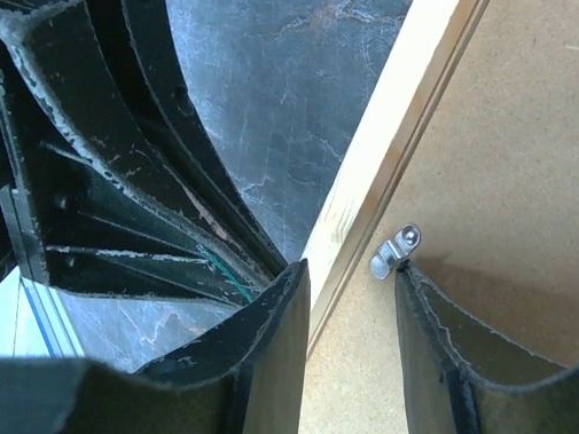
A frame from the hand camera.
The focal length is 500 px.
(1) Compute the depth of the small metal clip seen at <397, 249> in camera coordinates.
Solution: 6.0 in
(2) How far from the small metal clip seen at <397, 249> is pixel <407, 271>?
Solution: 0.9 in
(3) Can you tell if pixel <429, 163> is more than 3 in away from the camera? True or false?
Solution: True
